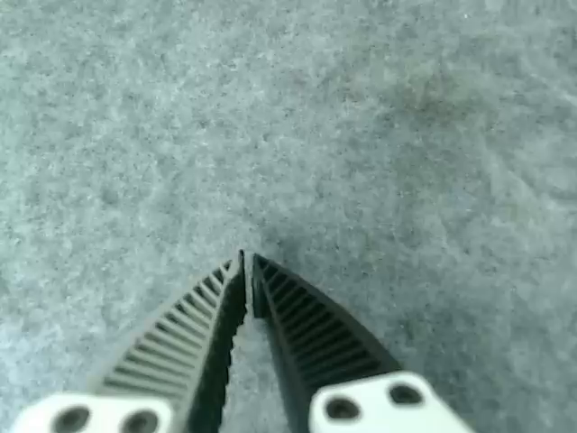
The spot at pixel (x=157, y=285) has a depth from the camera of 5.1 inches.
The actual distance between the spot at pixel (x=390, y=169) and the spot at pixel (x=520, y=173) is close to 1.7 inches.
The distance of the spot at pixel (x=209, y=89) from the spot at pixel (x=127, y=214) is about 1.9 inches.
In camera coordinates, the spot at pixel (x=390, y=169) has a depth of 5.3 inches.
